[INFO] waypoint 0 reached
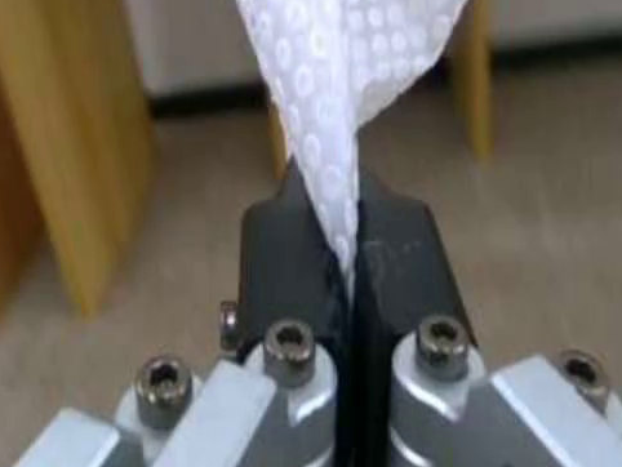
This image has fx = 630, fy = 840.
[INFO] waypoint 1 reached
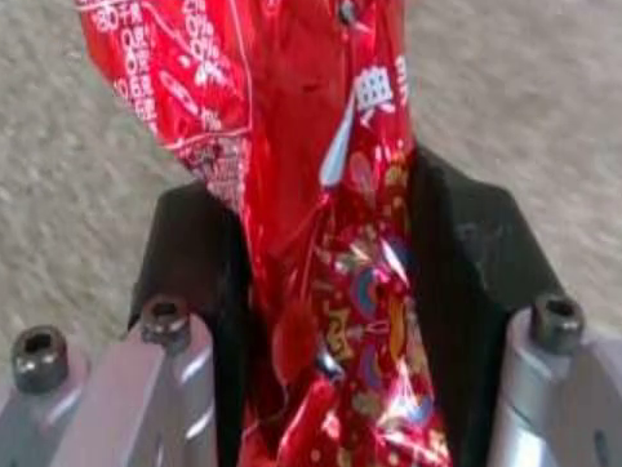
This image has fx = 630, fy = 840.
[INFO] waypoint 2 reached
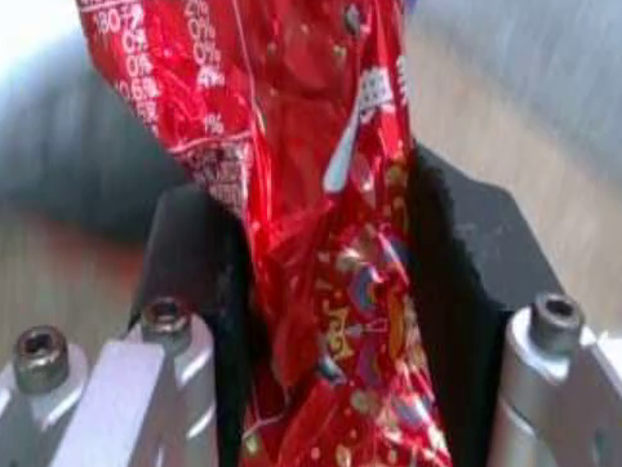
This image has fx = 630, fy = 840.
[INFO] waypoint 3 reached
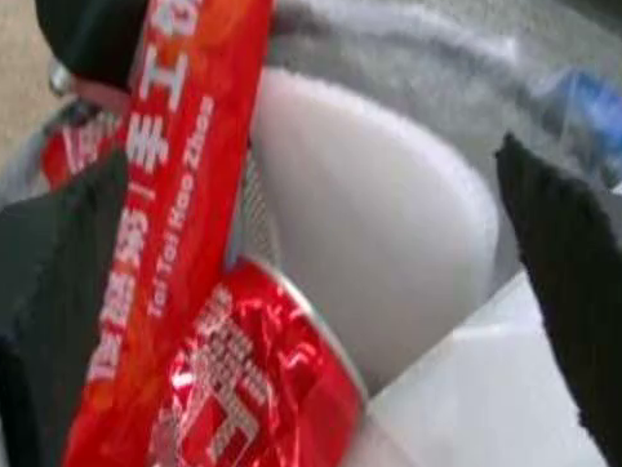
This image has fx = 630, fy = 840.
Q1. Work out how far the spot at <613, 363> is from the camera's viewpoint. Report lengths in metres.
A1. 0.11 meters

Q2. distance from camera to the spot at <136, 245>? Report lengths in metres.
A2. 0.18 meters

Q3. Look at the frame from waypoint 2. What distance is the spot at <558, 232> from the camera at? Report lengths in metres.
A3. 0.59 meters

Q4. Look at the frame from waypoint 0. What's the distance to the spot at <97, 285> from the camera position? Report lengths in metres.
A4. 0.98 meters

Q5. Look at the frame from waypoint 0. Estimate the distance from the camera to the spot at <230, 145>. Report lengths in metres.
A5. 1.24 meters

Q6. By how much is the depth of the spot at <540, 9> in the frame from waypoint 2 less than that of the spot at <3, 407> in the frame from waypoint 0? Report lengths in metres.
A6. 0.21 meters

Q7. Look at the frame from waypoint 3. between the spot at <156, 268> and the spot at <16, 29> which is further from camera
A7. The spot at <16, 29>

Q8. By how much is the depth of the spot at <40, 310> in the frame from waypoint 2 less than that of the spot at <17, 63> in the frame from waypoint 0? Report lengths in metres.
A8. 0.38 meters

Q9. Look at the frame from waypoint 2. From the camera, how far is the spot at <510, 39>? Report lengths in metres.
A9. 0.64 meters

